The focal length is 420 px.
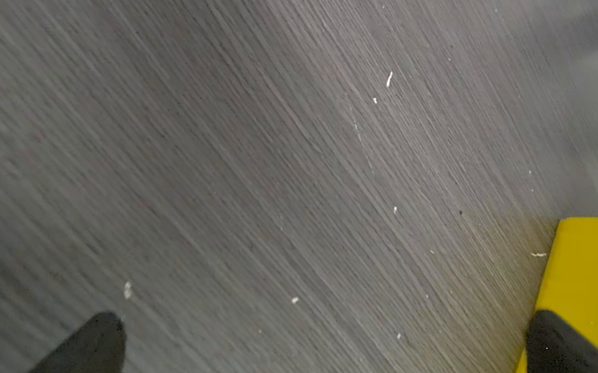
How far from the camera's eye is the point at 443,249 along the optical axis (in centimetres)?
25.0

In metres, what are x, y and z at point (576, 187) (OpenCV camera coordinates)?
(0.247, -0.001, 0.372)

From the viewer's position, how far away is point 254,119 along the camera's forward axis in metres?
0.177

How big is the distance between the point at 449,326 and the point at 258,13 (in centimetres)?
19.1

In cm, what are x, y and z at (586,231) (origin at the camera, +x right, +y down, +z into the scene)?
(21.2, 2.9, 31.4)

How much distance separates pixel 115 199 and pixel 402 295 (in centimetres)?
14.9

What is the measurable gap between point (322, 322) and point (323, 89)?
0.099 m

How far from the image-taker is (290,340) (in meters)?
0.186

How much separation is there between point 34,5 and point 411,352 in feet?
0.720

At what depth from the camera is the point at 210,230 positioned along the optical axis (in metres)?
0.165

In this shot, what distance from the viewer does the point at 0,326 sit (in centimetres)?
12.7

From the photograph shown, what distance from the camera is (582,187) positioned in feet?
1.245

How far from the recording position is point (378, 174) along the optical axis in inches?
8.70

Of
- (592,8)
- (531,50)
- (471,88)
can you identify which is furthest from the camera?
(592,8)

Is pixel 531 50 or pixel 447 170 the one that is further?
pixel 531 50

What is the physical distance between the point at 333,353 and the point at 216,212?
0.269 ft

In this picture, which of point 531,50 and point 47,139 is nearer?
point 47,139

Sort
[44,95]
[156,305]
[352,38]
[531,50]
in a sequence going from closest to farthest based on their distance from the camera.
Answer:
1. [44,95]
2. [156,305]
3. [352,38]
4. [531,50]

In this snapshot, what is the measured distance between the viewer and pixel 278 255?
0.600 ft

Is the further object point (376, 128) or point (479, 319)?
point (479, 319)

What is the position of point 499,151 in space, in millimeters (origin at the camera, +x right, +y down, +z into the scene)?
(142, -25, 294)

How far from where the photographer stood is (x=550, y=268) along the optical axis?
314mm

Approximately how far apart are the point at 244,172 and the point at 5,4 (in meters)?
0.097
